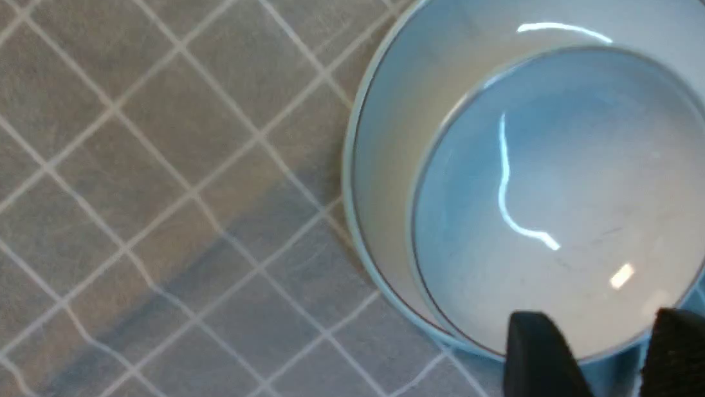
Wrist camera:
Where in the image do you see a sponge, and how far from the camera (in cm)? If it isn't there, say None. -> None
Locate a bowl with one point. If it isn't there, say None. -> <569, 203>
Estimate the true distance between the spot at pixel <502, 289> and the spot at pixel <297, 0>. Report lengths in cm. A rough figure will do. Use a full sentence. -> The vector from the spot at pixel <502, 289> to the spot at pixel <297, 0> has a length of 16 cm.
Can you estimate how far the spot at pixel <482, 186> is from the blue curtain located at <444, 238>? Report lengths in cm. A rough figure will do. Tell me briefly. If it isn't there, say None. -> None
